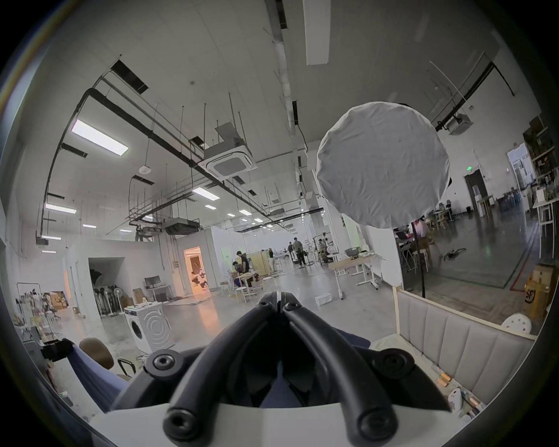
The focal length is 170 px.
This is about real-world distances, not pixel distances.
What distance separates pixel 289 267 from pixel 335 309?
4.966m

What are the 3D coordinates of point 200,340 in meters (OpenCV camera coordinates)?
(-1.504, 2.225, 2.381)

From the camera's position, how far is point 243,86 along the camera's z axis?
3.165 m

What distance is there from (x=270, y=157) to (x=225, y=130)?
2.636 meters

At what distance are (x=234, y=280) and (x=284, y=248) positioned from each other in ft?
9.446

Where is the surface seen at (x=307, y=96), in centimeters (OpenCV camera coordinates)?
(81.7, -374.5, 387.2)

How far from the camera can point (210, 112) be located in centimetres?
369.0

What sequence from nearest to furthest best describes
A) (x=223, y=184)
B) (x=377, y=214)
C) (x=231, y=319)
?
(x=377, y=214)
(x=231, y=319)
(x=223, y=184)

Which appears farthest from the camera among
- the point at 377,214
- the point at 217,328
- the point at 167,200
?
the point at 167,200

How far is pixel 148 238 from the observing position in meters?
6.448

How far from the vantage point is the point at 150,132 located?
199.9 centimetres

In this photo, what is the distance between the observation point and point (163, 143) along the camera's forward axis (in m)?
2.350

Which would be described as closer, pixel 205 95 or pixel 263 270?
pixel 205 95

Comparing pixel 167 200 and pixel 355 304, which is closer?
pixel 355 304

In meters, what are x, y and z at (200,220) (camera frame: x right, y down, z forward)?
(-3.952, -0.159, 7.603)

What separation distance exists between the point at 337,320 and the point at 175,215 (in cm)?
777.5

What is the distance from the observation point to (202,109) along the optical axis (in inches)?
136.80

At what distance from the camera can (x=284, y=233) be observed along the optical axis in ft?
26.322

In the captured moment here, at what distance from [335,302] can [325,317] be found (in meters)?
0.617

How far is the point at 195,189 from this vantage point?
4.137 m

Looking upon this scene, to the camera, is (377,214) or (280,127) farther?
(280,127)

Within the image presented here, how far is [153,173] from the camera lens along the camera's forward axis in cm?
514.7

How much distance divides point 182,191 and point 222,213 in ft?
7.627
